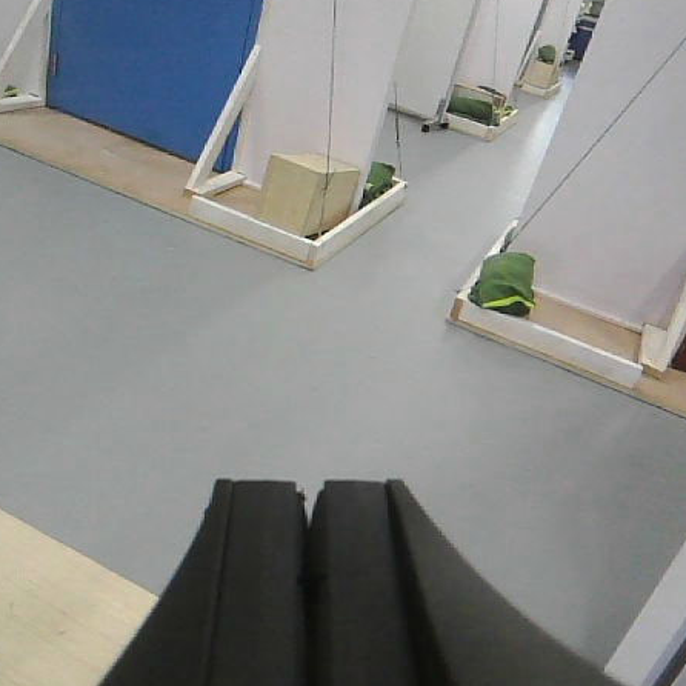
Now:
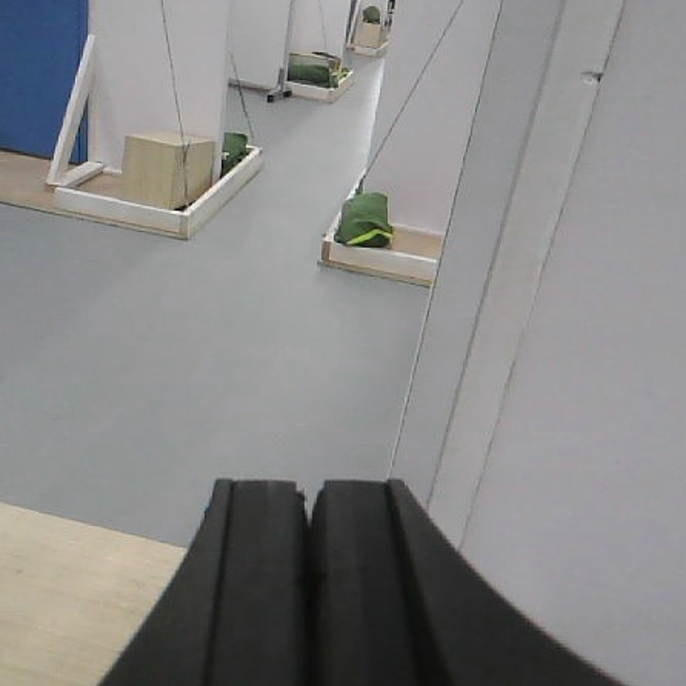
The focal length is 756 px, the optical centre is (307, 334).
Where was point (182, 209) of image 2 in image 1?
[313, 238]
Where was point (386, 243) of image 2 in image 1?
[526, 313]
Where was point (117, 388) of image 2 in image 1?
[209, 429]
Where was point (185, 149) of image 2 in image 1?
[328, 177]
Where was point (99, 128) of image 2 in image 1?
[247, 139]
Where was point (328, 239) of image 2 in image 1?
[461, 296]
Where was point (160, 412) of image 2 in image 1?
[248, 467]
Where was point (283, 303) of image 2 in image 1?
[401, 361]
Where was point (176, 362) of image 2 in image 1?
[275, 410]
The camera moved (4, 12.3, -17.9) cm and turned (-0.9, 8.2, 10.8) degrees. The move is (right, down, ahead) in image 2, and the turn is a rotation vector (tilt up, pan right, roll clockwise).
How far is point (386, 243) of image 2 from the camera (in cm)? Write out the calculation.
Match in image 1: (526, 313)
Lens distortion: small
Corrected for the turn = (526, 313) rotated by (0.9, -8.2, -10.8) degrees = (405, 272)
Disparity in y = 272 - 243 = 29 px
Pixels from centre = 272 - 334 = -62 px
Depth = (focal length · move down - pixels from centre · move ahead) / disparity = (756 · 12.3 - (-62) · (-17.9)) / 29 = (9298.8 - 1109.8) / 29 = 8189 / 29 = 282.4 cm
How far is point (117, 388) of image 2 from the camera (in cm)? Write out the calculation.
Match in image 1: (209, 429)
Lens distortion: small
Corrected for the turn = (209, 429) rotated by (0.9, -8.2, -10.8) degrees = (116, 447)
Disparity in y = 447 - 388 = 59 px
Pixels from centre = 447 - 334 = 113 px
Depth = (focal length · move down - pixels from centre · move ahead) / disparity = (756 · 12.3 - 113 · (-17.9)) / 59 = (9298.8 - (-2022.7)) / 59 = 11321.5 / 59 = 191.9 cm
